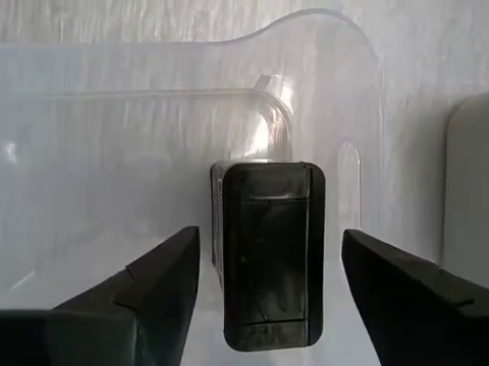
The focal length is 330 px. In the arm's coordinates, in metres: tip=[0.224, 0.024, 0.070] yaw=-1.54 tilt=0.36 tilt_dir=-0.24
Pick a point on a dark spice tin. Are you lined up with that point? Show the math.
Dark spice tin: at (271, 253)
Going straight down, the gripper lands at: (272, 241)
Error right in the picture ≈ -0.003 m
Error up in the picture ≈ -0.001 m
Picture right, in the arm's axes = (cos(yaw), sin(yaw)) = (cos(-1.54), sin(-1.54)) = (0.031, -1.000)
Picture up, in the arm's axes = (-sin(yaw), cos(yaw)) = (1.000, 0.031)
Move = error right * picture right + error up * picture up = -0.003 * (0.031, -1.000) + (-0.001) * (1.000, 0.031) = (-0.001, 0.003) m
Target = tip + move = (0.224, 0.024) + (-0.001, 0.003) = (0.223, 0.027) m
Length of the move = sqrt((-0.001)^2 + 0.003^2) = 0.003 m
Lined up (within 0.02 m)? 0.003 < 0.02, so yes
